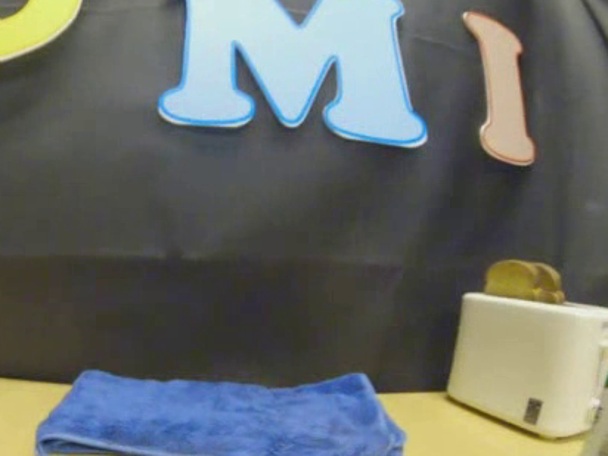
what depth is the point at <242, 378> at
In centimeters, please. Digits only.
58.1
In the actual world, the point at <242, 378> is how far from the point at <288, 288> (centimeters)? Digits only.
14.6
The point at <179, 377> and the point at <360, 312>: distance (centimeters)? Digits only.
26.4
